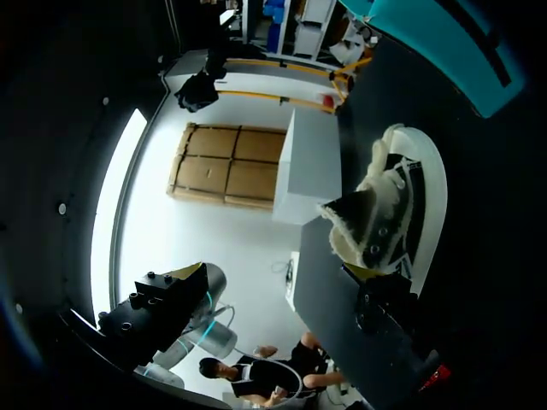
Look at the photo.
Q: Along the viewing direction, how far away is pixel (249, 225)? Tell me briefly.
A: From where the picture was taken, pixel (249, 225) is about 5.2 feet away.
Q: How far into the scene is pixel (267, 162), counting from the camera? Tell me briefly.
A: The distance between the lens and pixel (267, 162) is 5.3 feet.
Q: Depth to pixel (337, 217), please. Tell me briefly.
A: Along the camera's viewing axis, pixel (337, 217) is 0.5 feet out.
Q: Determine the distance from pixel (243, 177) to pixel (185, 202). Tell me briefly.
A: Pixel (243, 177) and pixel (185, 202) are 2.0 feet apart.
